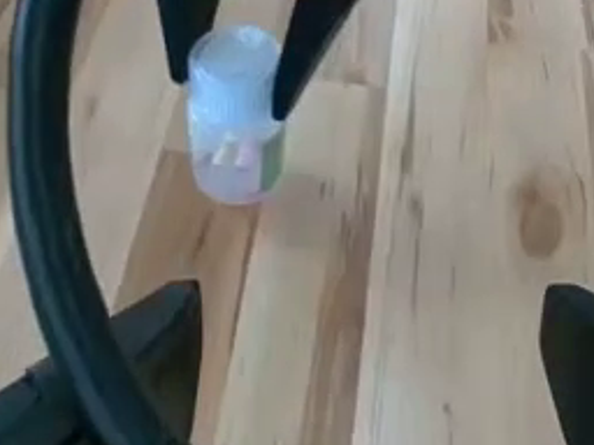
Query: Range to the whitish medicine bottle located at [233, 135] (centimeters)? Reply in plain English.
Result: The whitish medicine bottle located at [233, 135] sits 25.0 centimeters from the camera.
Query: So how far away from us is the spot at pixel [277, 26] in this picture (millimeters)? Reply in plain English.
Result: The z-distance from the camera to the spot at pixel [277, 26] is 341 millimeters.
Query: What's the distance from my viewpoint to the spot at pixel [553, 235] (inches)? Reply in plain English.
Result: Looking through the camera, the spot at pixel [553, 235] is about 11.4 inches away.
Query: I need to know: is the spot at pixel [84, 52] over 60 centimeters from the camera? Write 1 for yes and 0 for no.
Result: 0
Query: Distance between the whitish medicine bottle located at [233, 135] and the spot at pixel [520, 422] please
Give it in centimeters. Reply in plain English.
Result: The segment joining the whitish medicine bottle located at [233, 135] and the spot at pixel [520, 422] has a length of 13.5 centimeters.
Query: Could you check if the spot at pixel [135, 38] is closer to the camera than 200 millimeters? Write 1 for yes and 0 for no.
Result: 0
